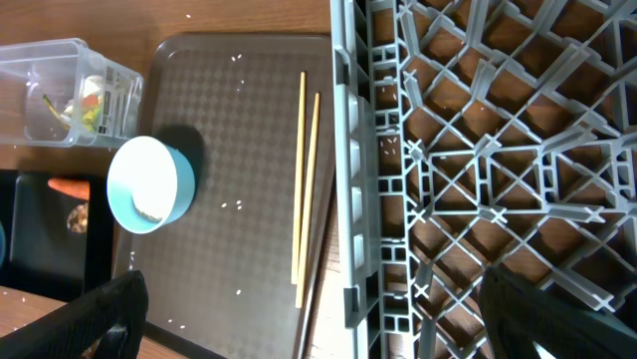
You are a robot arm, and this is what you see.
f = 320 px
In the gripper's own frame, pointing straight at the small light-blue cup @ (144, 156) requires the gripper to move down.
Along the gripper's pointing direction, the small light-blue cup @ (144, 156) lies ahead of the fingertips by 33 centimetres.
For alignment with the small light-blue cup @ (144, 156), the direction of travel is left.
